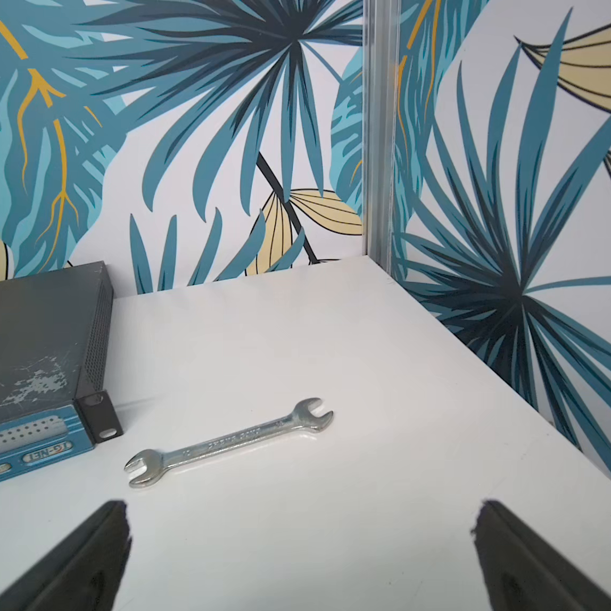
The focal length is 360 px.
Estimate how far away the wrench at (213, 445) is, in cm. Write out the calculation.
Physical span ≈ 12.6 cm
Edges: (143, 468), (314, 414)
Apparent span = √((314 - 143)² + (468 - 414)²) = 179 px
Distance from the camera = focal length · physical span / apparent span = 360 · 12.6 / 179 = 25.3 cm
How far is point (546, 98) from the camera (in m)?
0.263
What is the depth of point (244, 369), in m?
0.339
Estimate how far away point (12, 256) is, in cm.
46.3
